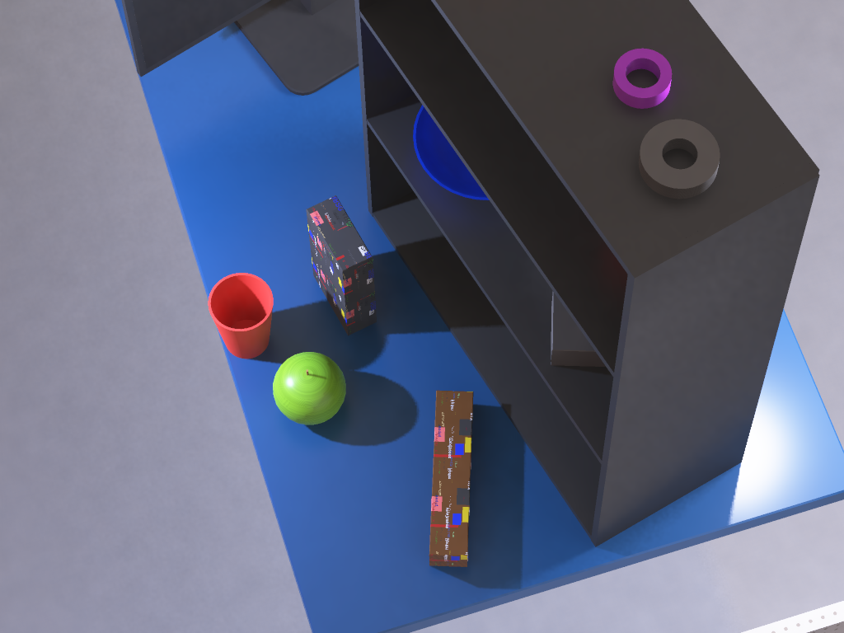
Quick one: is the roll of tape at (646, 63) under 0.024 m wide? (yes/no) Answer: No.
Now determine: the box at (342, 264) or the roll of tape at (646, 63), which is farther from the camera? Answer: box
